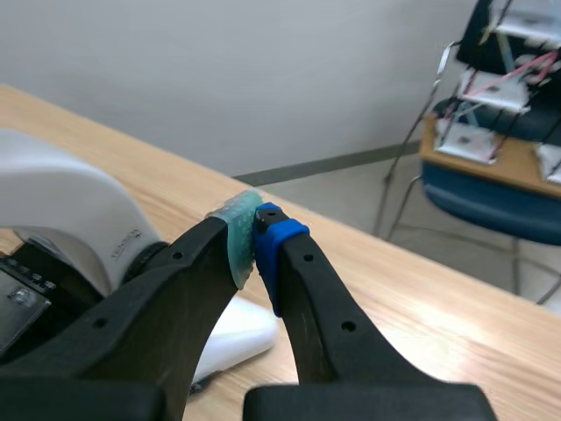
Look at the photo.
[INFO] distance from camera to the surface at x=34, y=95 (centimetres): 101
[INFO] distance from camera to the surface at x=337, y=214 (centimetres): 169
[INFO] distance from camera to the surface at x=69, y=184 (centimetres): 18
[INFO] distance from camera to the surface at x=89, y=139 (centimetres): 55
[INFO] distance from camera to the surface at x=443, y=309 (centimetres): 40
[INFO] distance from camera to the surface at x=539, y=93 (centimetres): 109
